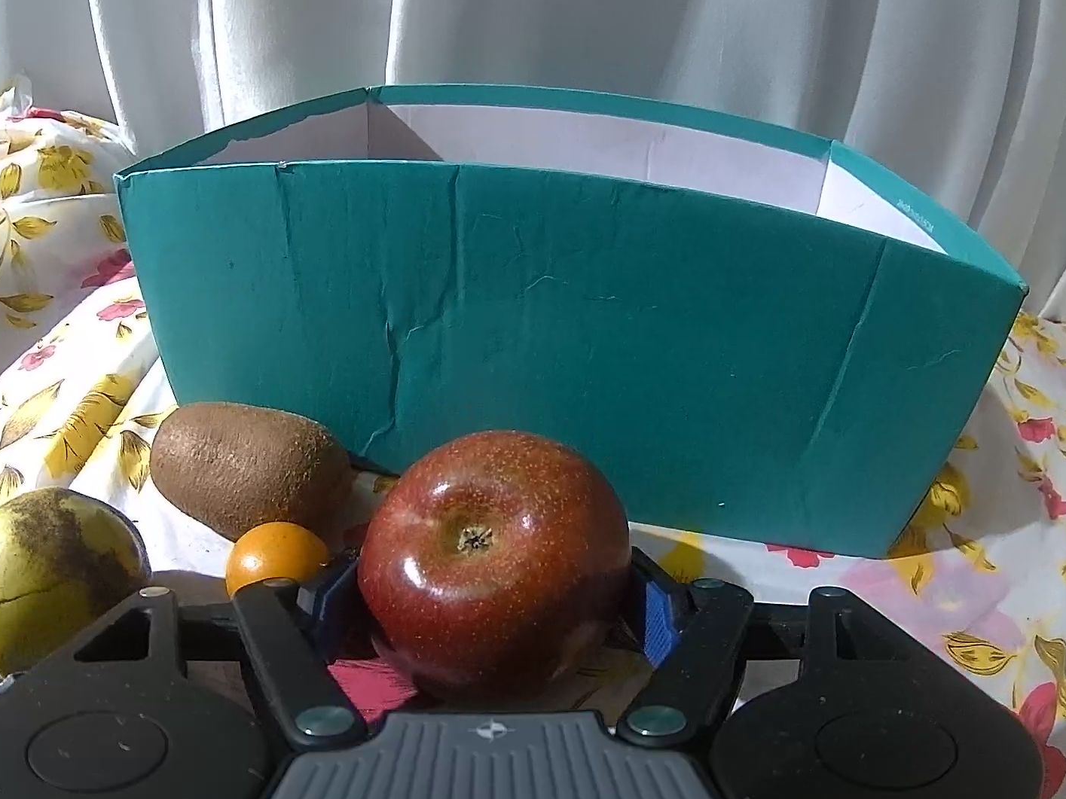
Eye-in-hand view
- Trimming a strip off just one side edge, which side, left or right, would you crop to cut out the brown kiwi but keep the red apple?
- left
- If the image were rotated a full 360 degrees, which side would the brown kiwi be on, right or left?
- left
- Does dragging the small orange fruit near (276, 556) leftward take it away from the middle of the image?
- yes
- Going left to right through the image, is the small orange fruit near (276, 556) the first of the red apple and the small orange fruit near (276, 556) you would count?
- yes
